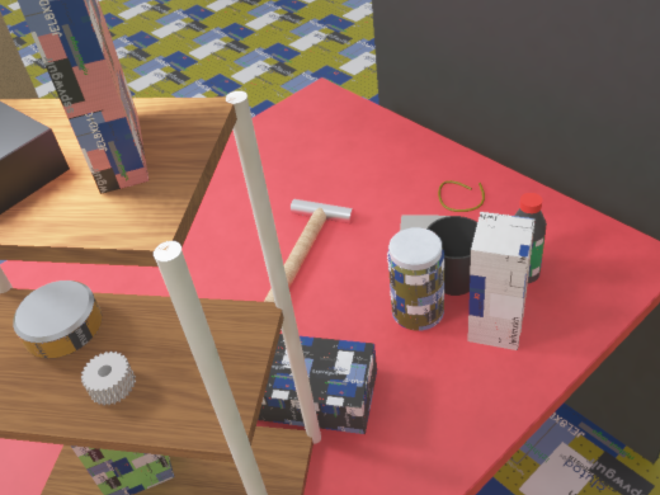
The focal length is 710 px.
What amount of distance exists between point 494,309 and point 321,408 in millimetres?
265

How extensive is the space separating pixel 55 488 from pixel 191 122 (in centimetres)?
59.3

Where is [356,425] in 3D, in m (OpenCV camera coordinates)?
(0.034, 0.230, 0.928)

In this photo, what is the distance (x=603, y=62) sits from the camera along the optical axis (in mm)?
1235

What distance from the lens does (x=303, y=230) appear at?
1201mm

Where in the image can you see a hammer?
(310, 232)

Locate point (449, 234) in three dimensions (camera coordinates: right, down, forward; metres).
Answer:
(0.184, -0.021, 1.096)

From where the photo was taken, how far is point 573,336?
3.329 ft

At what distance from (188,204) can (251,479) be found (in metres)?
0.288

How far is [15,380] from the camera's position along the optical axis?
71.8 centimetres

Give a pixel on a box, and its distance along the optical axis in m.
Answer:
(330, 382), 0.928 m

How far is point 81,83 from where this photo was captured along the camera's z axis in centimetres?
44.4

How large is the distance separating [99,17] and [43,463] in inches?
27.37

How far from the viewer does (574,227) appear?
45.93 inches

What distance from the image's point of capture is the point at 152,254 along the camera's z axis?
45.8 centimetres

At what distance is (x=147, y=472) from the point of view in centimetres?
87.8

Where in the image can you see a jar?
(416, 278)
